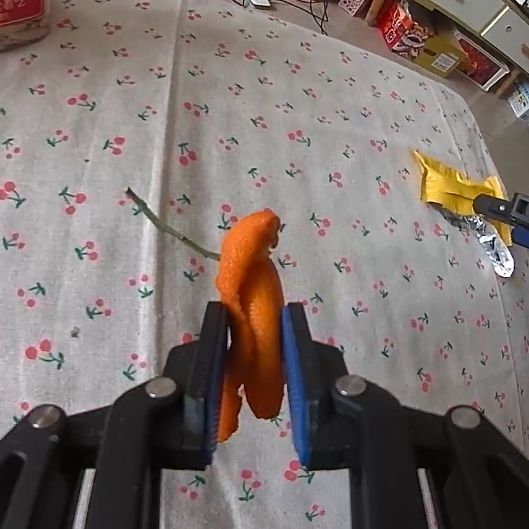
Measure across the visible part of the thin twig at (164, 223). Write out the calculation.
Actual size ≈ 6.0 cm
Endpoints: (125, 194), (212, 259)
Size in pixels = √((212 - 125)² + (259 - 194)²) = 109 px
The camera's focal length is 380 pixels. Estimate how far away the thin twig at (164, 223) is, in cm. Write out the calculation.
Distance = focal length · actual size / size in pixels = 380 · 6.0 / 109 = 20.9 cm
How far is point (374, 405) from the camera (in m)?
0.07
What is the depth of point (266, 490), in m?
0.16
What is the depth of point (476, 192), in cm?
31.1
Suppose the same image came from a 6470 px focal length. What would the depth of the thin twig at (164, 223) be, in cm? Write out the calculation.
Distance = focal length · actual size / size in pixels = 6470 · 6.0 / 109 = 356.1 cm
